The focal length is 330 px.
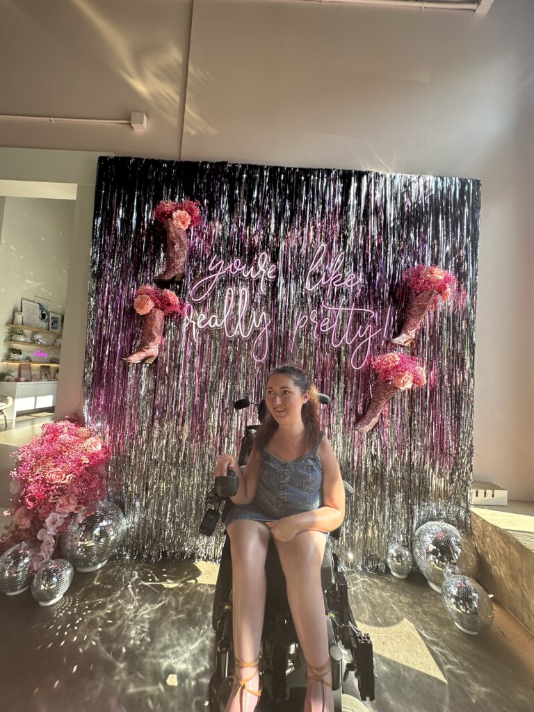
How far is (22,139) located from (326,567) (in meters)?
3.94

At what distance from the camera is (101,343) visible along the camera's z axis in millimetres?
2588

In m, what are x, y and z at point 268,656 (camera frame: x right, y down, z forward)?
(0.01, 1.29, 1.43)

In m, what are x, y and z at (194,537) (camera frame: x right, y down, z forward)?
(-0.54, 1.35, 2.48)

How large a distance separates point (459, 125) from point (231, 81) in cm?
193

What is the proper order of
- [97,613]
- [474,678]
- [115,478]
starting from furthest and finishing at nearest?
[115,478] → [97,613] → [474,678]

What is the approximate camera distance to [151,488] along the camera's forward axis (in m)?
2.51

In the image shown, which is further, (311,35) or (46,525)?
(311,35)

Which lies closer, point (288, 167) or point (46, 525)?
point (46, 525)

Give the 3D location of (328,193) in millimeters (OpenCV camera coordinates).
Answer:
(483, -1273, 2613)

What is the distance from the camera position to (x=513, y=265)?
8.93 feet

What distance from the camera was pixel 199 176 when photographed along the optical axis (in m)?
2.63

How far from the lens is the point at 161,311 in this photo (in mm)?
2492

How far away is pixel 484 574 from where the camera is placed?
2.31 metres

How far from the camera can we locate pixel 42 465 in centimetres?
223

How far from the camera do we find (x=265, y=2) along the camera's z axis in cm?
283

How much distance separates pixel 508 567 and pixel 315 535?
152cm

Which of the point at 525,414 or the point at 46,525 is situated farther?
the point at 525,414

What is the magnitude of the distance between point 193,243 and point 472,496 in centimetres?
287

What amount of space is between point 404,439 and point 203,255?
2.08 meters

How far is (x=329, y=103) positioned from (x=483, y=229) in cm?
164

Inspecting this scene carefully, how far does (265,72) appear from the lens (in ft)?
9.14

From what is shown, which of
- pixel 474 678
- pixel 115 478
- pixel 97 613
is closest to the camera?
pixel 474 678
